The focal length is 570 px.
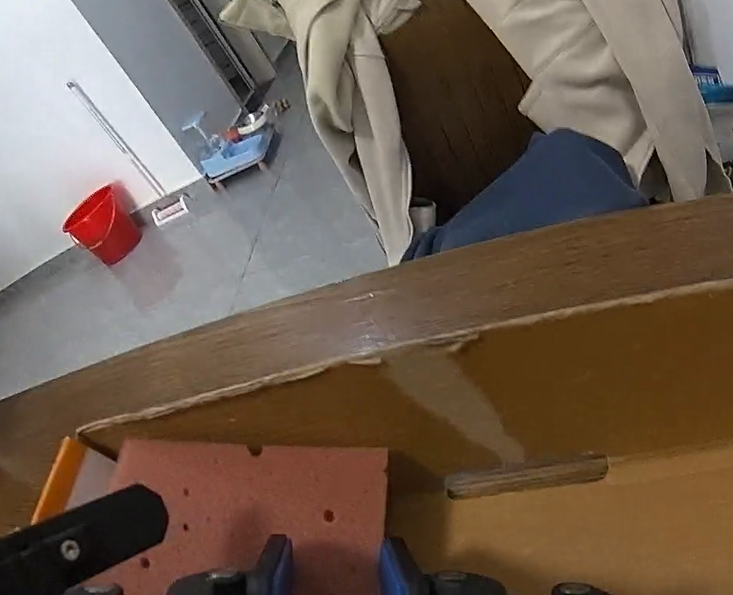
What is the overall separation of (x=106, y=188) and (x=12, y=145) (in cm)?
55.5

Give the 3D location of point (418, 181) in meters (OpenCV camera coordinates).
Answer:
(0.072, -0.162, 0.769)

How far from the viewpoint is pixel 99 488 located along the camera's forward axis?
0.192 meters

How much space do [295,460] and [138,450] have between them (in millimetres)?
62

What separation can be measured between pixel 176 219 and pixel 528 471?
2.553 m

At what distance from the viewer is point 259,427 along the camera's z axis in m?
0.181

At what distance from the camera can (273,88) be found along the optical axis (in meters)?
3.369

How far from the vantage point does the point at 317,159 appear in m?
2.279

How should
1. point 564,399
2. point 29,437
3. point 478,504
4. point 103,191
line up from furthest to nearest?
point 103,191 > point 29,437 > point 478,504 > point 564,399

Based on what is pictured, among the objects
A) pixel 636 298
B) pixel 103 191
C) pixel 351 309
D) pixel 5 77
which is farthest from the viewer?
pixel 103 191

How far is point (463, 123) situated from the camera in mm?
720

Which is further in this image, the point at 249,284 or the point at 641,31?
the point at 249,284

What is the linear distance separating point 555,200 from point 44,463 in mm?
529

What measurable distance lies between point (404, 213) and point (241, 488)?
627 millimetres

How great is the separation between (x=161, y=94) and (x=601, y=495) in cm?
262.0

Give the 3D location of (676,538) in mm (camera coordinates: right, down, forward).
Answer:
(97, 68, 143)

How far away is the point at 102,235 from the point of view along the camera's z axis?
7.970 feet

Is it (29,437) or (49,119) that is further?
(49,119)

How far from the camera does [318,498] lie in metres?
0.165

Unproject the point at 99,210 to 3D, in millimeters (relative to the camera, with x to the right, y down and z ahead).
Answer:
(-1218, -454, 2417)

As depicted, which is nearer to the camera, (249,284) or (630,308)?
(630,308)

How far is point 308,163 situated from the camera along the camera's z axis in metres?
2.288

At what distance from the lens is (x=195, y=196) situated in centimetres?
257.9
